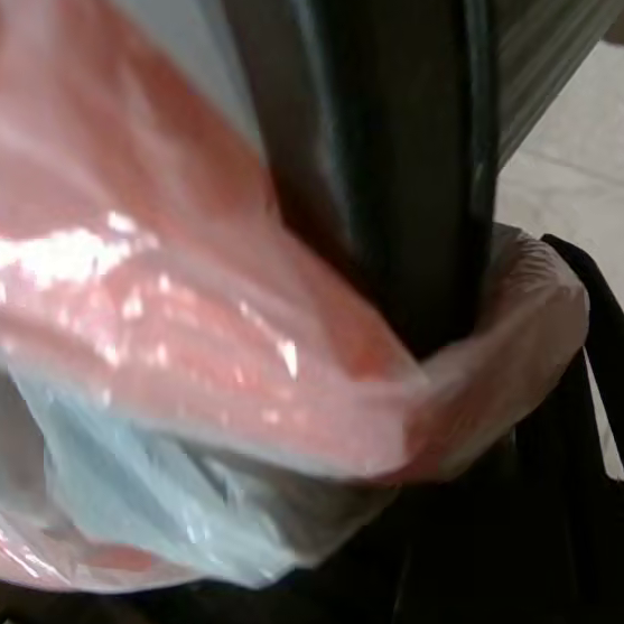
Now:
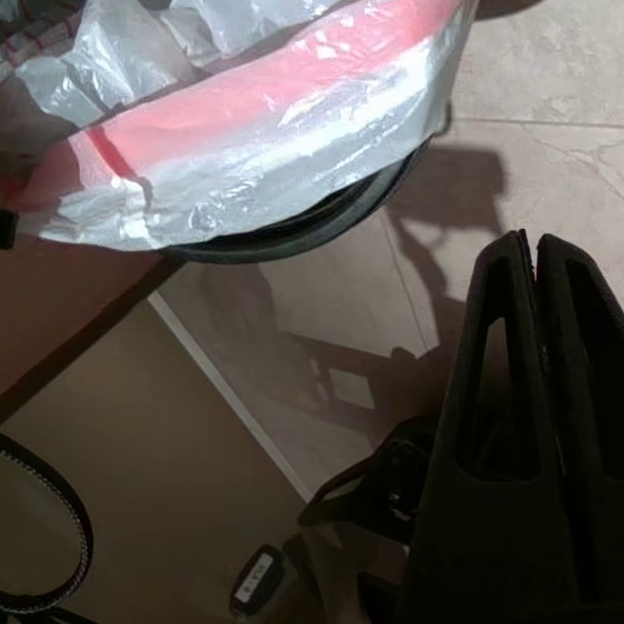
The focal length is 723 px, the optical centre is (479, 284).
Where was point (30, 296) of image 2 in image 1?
out of view
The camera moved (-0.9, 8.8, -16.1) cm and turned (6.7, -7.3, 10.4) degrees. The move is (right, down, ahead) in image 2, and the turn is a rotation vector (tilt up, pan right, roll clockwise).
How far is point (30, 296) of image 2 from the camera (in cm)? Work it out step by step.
In image 1: out of view, so can't triangulate
Depth ≈ 74.9 cm
